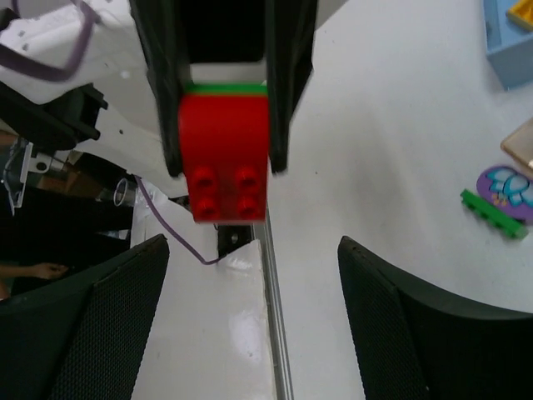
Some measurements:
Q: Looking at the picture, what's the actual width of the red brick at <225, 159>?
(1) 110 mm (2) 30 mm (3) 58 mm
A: (2) 30 mm
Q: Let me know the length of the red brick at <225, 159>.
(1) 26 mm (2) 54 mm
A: (2) 54 mm
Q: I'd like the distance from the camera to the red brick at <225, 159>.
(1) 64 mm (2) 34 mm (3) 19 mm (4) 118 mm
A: (4) 118 mm
